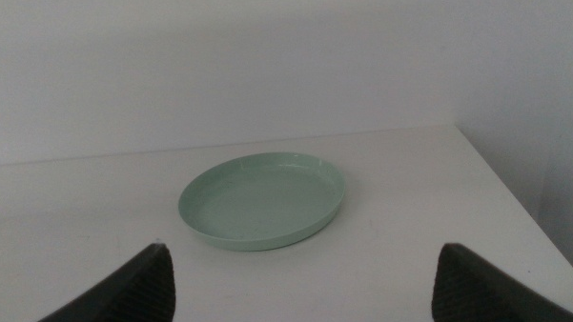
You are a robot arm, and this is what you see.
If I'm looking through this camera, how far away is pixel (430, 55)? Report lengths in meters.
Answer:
0.585 meters.
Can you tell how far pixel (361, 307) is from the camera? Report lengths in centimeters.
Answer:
33.5 centimeters.
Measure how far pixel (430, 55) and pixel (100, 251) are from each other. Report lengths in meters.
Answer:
0.472 meters.
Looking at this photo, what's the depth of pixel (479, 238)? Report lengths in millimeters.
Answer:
397 millimeters.
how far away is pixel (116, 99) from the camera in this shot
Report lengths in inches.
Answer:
24.2 inches.
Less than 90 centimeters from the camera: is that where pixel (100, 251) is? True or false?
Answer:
True.
